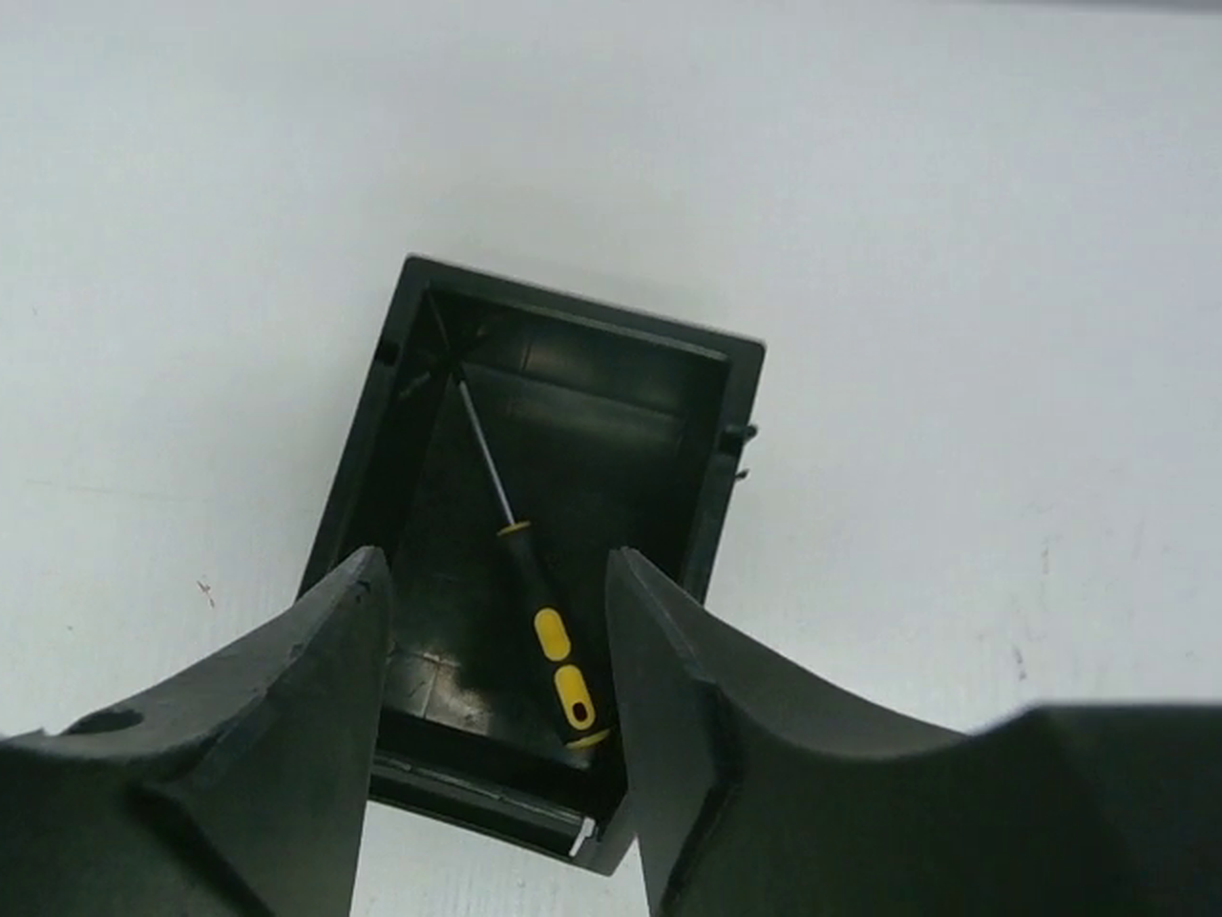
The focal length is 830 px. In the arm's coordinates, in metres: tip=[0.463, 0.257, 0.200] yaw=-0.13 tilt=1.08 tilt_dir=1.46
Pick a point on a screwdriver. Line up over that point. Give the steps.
Screwdriver: at (581, 721)
Spot straight below the gripper: (525, 601)
Offset right in the image ~ 0.020 m
Offset up in the image ~ -0.043 m
Image right, in the arm's axes = (cos(yaw), sin(yaw)) = (cos(-0.13), sin(-0.13)) = (0.992, -0.130)
Image up, in the arm's axes = (-sin(yaw), cos(yaw)) = (0.130, 0.992)
Move = offset right * image right + offset up * image up = 0.020 * (0.992, -0.130) + (-0.043) * (0.130, 0.992) = (0.014, -0.045) m
New position = tip + move = (0.463, 0.257) + (0.014, -0.045) = (0.477, 0.212) m
Length of the move = sqrt(0.014**2 + (-0.045)**2) = 0.047 m
Lined up to begin with (within 0.02 m)? 0.047 >= 0.02, so no
